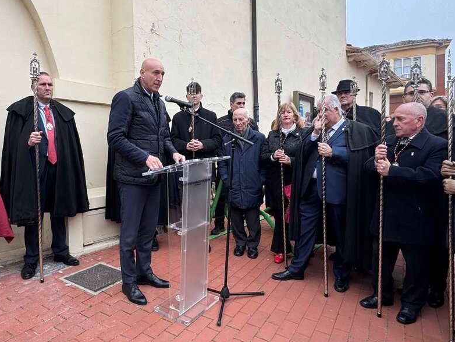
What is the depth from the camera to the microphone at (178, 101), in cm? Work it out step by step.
Opposite edges: (163, 97), (192, 107)
True span parallel to the image plane ≈ 26.3 cm
Span in the image = √((192 − 163)² + (107 − 97)²) = 31 px
Focal length ≈ 320 px
Distance = focal length × true span ÷ span in the image = 320 × 26.3 ÷ 31 = 271.5 cm
